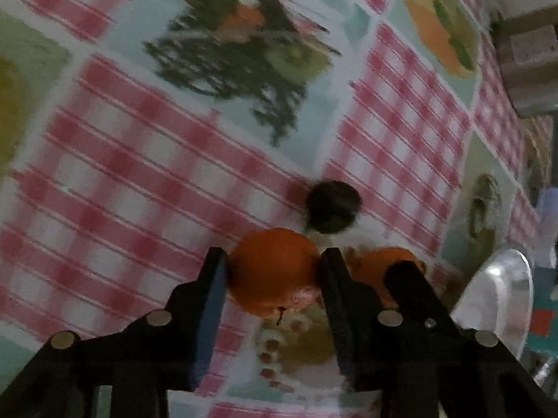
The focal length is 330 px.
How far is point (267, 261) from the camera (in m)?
0.111
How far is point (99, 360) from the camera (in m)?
0.061
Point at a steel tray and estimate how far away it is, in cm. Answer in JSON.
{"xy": [500, 296], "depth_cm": 26.6}
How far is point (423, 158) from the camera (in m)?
0.206
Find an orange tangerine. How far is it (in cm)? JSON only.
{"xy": [273, 275], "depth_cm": 11.0}
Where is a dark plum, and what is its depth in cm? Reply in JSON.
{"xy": [332, 205], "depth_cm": 14.7}
